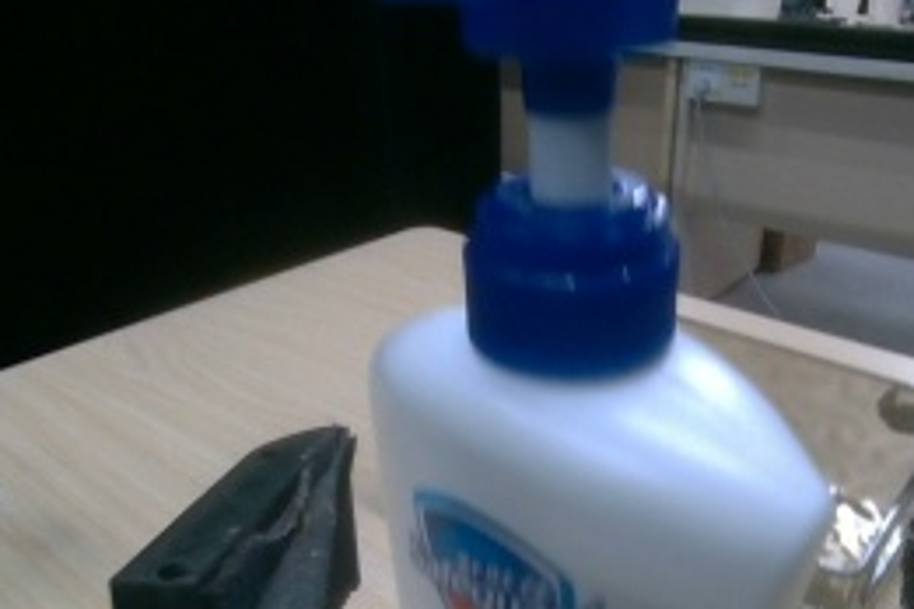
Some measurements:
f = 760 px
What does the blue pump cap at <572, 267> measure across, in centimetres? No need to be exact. ~3 centimetres
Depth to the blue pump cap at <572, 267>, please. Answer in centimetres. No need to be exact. ~11 centimetres
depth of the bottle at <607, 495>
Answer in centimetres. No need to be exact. ~12 centimetres
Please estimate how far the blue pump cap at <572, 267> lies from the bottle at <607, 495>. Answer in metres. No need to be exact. ~0.04 metres
